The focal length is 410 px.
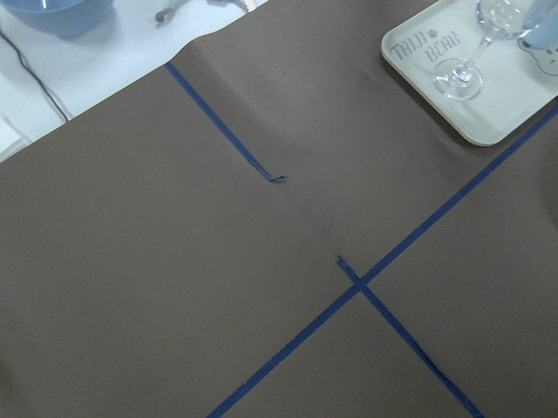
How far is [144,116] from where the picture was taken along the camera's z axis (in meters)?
0.533

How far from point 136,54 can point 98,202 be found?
321 mm

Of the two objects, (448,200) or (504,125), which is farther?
(504,125)

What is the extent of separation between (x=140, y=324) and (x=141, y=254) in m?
0.079

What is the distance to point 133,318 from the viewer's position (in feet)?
1.466

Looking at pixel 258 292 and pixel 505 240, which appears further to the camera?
pixel 505 240

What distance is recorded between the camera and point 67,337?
43.7cm

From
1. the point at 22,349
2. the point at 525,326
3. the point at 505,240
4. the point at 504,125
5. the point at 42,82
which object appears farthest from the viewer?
the point at 42,82

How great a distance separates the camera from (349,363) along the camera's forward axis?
44.1cm

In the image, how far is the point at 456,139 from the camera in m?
0.541

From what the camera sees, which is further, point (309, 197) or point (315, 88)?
point (315, 88)

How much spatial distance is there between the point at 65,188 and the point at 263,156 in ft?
0.806

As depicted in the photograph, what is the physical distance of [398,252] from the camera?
48.5 centimetres

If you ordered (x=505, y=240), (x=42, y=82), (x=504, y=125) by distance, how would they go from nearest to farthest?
(x=505, y=240)
(x=504, y=125)
(x=42, y=82)

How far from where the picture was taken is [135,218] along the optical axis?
486 millimetres

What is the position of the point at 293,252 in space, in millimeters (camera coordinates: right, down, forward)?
(17, 48, 480)

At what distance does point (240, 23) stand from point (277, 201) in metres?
0.282

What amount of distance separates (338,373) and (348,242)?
147 mm

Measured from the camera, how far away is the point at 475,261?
19.11 inches

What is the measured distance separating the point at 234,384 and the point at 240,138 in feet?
0.968

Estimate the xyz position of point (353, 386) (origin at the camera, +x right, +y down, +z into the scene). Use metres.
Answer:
(0.079, 0.187, 0.433)

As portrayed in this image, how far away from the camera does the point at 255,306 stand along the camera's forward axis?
1.499ft

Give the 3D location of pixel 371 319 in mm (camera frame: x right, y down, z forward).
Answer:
(104, 122, 458)
